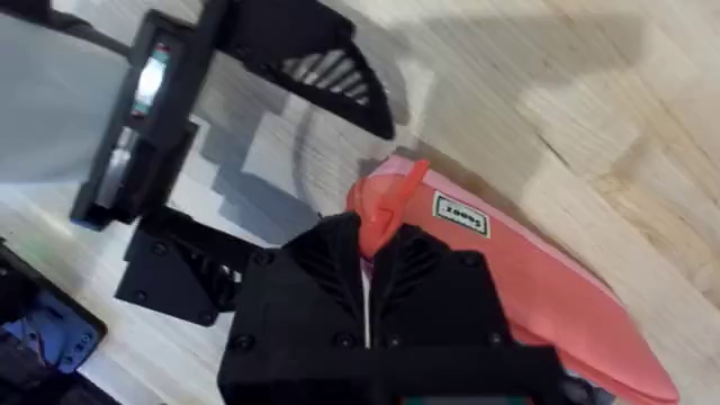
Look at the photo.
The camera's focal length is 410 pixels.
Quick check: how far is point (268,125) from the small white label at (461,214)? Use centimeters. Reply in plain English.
Best guess: 15.7 centimetres.
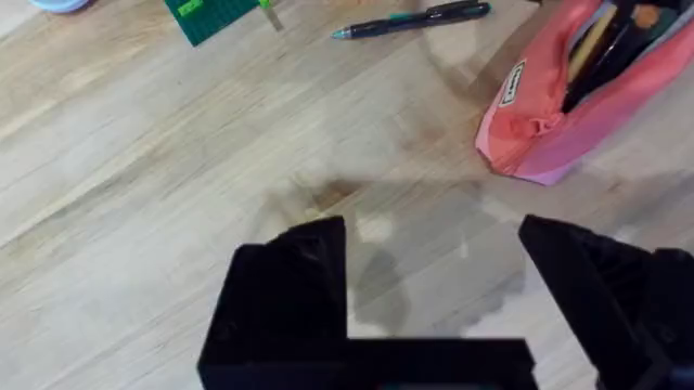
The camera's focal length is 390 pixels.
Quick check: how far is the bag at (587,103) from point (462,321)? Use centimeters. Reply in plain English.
Best guess: 20.1 centimetres.
